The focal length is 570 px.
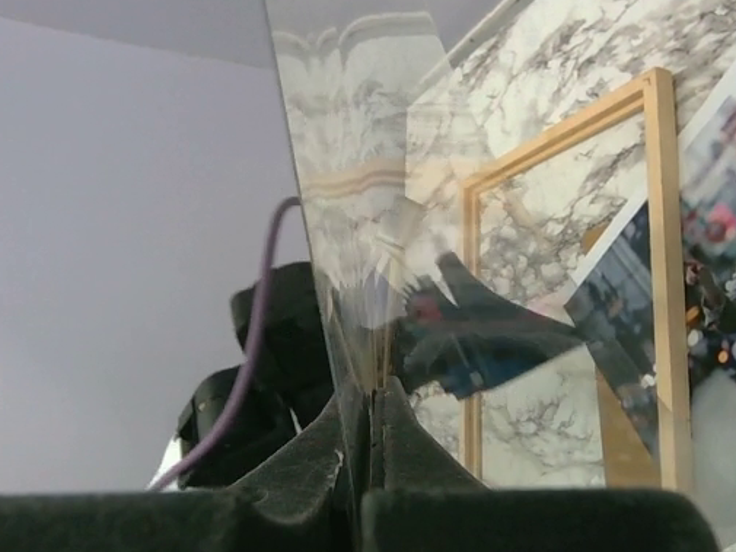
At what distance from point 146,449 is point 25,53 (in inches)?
23.53

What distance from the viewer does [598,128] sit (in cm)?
57.2

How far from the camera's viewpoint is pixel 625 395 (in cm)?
50.4

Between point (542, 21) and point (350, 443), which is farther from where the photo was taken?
point (542, 21)

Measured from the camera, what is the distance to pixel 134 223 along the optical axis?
88.6 centimetres

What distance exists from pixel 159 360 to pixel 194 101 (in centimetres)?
41.2

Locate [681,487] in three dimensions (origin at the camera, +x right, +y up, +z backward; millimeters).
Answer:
(256, -172, -439)

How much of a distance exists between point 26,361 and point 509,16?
80.2cm

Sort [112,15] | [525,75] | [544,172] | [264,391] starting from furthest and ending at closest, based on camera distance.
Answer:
[112,15] → [525,75] → [544,172] → [264,391]

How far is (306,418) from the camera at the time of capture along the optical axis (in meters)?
0.402

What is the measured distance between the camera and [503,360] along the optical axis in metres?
0.397

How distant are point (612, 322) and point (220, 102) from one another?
713mm

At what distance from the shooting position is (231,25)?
0.861 m

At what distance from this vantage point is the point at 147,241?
0.889 m

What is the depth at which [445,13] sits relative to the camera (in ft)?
2.625

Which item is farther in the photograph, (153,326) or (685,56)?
(153,326)

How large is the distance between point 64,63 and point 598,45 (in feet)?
2.442

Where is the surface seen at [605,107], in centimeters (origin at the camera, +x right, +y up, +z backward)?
(23.3, 16.5, -55.2)

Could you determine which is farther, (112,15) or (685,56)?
(112,15)

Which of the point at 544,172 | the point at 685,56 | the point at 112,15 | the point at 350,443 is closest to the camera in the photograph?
the point at 350,443

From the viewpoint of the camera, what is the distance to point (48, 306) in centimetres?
83.1

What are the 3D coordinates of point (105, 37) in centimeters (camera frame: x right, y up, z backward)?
(-39.3, 35.9, -89.9)

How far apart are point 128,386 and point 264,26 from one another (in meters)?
0.563
